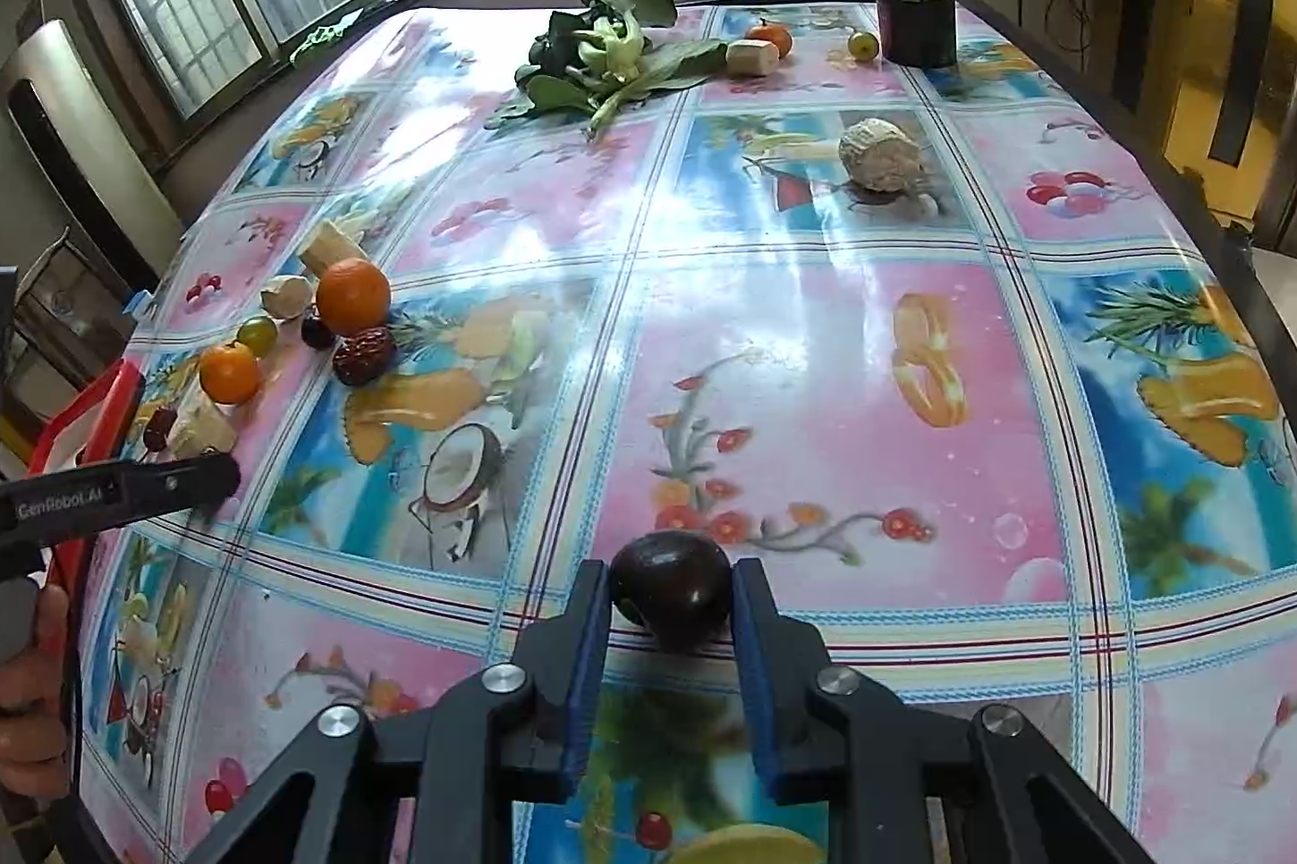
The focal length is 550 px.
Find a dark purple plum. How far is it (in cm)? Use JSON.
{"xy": [671, 590], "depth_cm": 11.0}
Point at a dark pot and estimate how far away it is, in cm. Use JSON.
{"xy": [919, 29], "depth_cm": 26.2}
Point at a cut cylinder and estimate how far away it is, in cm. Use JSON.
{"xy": [751, 56], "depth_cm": 29.2}
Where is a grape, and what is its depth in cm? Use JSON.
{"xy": [863, 43], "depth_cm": 28.9}
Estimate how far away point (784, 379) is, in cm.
16.3
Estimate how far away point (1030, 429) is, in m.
0.13
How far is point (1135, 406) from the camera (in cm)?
12.6
